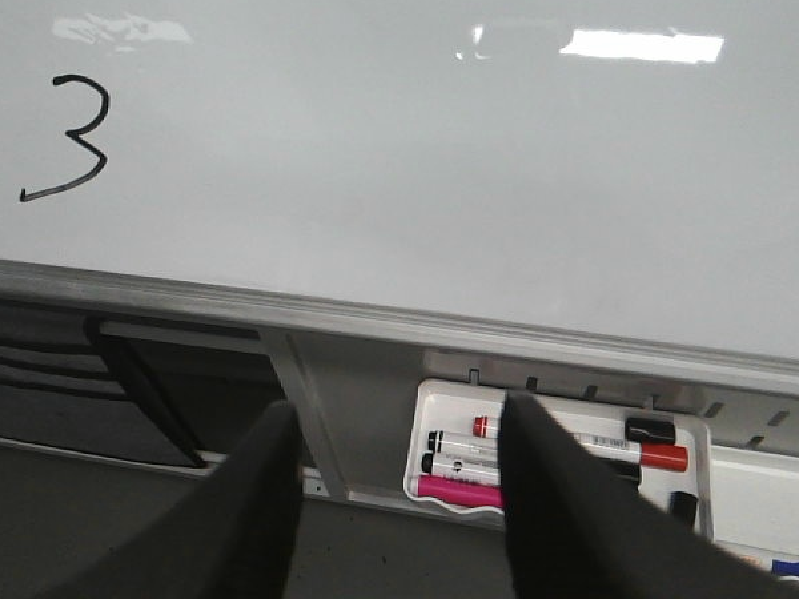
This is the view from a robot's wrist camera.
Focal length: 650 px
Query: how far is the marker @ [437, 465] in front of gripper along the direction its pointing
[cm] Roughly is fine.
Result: 27
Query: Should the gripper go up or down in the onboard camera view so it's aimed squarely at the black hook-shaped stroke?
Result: up
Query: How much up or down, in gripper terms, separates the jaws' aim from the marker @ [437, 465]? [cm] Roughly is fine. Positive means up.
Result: -22
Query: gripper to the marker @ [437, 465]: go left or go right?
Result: right
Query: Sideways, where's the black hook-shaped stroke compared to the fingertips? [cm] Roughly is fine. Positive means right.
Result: -17
